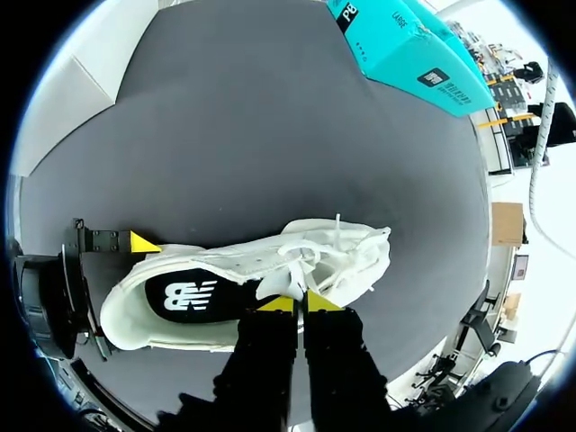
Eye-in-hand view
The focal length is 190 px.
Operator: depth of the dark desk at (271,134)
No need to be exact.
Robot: About 0.20m.
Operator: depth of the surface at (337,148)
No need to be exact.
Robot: About 0.23m.
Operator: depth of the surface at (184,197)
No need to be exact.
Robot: About 0.18m.
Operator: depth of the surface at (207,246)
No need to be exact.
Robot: About 0.19m.
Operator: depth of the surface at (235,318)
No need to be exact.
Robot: About 0.16m.
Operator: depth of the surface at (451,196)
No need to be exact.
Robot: About 0.33m.
